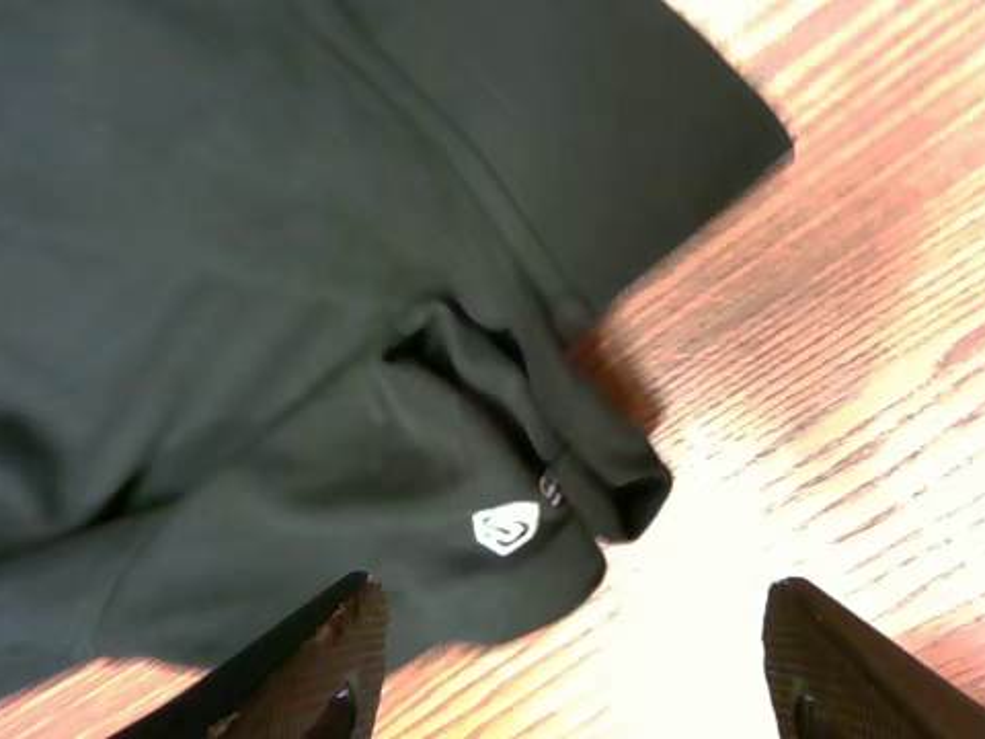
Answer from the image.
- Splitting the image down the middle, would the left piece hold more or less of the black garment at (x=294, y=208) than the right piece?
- more
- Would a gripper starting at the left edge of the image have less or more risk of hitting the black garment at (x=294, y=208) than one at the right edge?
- more
